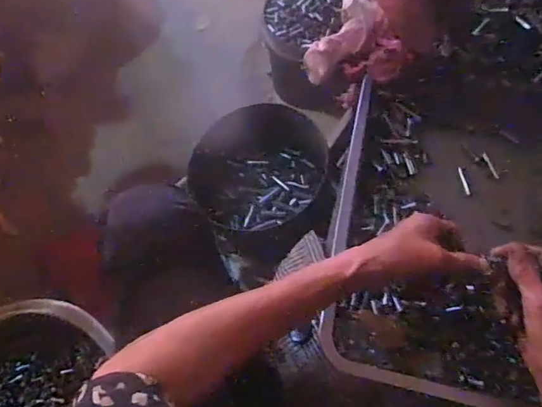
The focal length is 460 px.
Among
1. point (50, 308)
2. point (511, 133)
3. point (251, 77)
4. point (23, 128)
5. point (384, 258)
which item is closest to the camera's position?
point (384, 258)

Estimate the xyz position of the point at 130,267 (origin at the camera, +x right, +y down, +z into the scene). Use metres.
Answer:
(-0.273, 0.124, 0.868)

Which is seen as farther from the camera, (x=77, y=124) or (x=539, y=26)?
(x=77, y=124)

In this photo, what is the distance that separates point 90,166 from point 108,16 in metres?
0.36

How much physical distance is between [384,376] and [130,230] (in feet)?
1.86

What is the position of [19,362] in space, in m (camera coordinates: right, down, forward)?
(-0.454, 0.287, 0.794)

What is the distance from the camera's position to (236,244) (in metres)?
0.77

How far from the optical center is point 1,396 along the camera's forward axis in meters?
0.78

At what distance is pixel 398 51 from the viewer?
0.56m

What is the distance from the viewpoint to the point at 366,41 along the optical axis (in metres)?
0.58

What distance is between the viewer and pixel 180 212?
31.84 inches

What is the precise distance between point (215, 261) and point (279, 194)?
0.17m

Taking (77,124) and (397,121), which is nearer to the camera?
(397,121)

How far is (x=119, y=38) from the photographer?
3.694 ft

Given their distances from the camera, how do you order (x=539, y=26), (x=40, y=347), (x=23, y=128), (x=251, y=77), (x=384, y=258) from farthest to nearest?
(x=251, y=77), (x=23, y=128), (x=40, y=347), (x=539, y=26), (x=384, y=258)

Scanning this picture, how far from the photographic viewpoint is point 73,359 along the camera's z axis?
81.2cm

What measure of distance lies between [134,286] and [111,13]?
660mm

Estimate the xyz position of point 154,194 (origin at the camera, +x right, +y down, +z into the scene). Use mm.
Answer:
(-212, -16, 820)

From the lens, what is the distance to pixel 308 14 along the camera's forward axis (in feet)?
3.08

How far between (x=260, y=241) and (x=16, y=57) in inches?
26.22

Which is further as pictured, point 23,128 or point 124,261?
point 23,128

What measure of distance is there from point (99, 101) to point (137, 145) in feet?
0.48

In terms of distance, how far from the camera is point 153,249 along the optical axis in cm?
84.5
